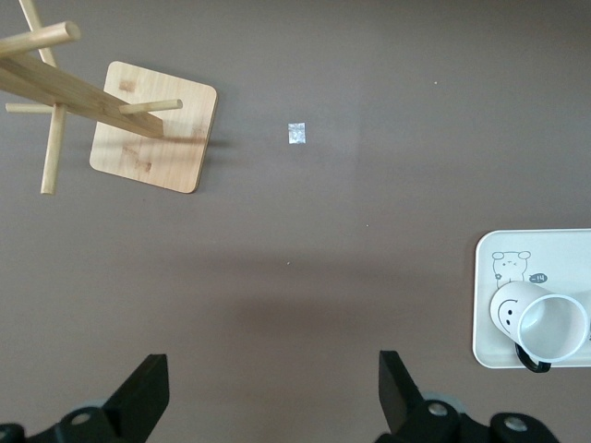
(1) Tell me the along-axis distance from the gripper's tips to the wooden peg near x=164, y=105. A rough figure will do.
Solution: 226mm
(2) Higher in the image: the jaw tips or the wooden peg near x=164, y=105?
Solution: the wooden peg near x=164, y=105
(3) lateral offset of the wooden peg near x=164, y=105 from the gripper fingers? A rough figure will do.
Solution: left by 131mm
